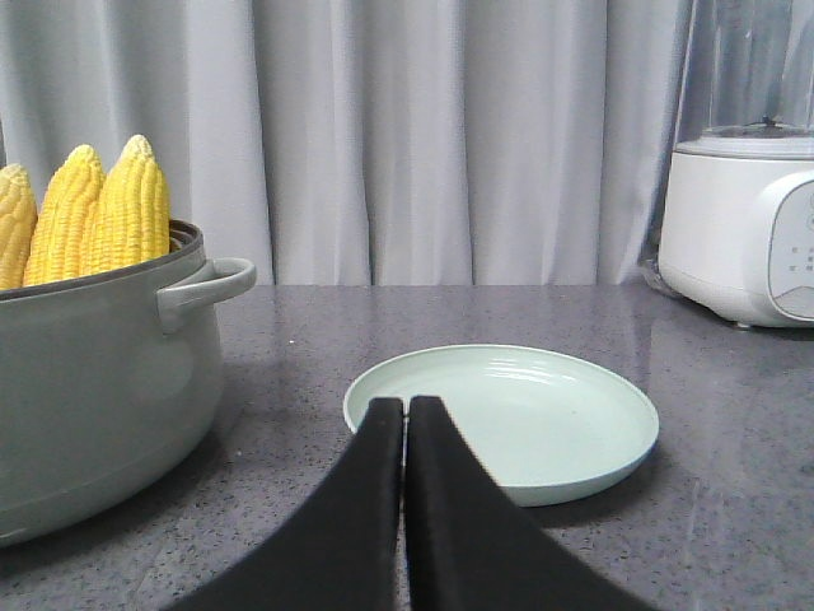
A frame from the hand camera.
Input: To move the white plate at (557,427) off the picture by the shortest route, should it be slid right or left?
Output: Right
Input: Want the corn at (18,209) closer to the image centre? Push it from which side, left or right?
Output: Left
